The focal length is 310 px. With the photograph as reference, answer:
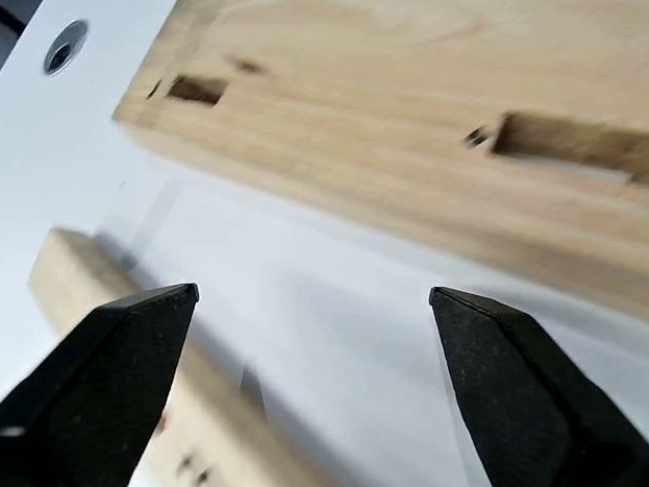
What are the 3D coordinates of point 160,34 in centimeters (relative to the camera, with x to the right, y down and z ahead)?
(-8.6, -10.9, 17.5)

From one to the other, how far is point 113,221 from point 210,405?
13.3 cm

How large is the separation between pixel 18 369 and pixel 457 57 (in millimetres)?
265

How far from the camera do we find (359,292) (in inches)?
4.49

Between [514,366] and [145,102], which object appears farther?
[145,102]

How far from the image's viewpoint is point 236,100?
137 mm

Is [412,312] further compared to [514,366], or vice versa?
[412,312]

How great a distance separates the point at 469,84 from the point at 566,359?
8.1 cm

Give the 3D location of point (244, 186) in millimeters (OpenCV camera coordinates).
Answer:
(-38, -27, 153)

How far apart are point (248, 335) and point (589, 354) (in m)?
0.111

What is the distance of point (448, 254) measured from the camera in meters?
0.107

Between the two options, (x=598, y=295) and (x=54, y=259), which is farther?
(x=54, y=259)

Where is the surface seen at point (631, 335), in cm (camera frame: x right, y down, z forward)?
(8.1, 2.4, 8.2)

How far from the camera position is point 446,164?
95 millimetres

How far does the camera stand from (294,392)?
11.0 centimetres

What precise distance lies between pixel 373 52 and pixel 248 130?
5.4 cm

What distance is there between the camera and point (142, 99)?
16.2 cm

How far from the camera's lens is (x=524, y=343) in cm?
6.0

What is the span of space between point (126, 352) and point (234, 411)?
0.058m

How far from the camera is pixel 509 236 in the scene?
0.278 ft

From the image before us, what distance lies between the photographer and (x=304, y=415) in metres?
0.106

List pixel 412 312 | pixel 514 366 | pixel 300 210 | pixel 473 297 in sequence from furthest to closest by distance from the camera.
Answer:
1. pixel 300 210
2. pixel 412 312
3. pixel 473 297
4. pixel 514 366

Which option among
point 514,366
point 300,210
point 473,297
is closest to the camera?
point 514,366
